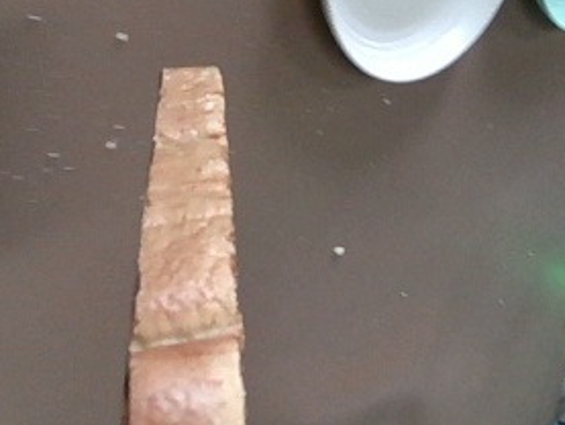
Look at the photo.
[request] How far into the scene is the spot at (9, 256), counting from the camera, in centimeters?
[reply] About 43.6cm.
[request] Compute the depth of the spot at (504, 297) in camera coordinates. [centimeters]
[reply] About 88.2cm.
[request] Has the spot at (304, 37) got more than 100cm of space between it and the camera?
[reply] No.
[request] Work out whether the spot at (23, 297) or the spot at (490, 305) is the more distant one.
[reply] The spot at (490, 305).
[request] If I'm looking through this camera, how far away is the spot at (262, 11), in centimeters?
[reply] About 47.9cm.
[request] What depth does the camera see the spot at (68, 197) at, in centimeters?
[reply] About 44.4cm.
